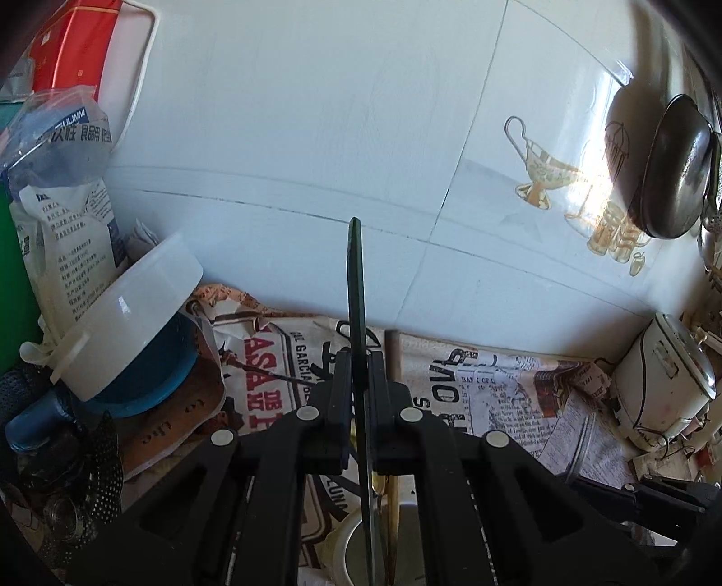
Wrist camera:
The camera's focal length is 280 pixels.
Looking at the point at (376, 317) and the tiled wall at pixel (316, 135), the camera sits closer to the tiled wall at pixel (316, 135).
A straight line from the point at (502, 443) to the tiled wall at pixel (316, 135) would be 25.4 cm long.
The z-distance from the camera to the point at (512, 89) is 18.3 cm.
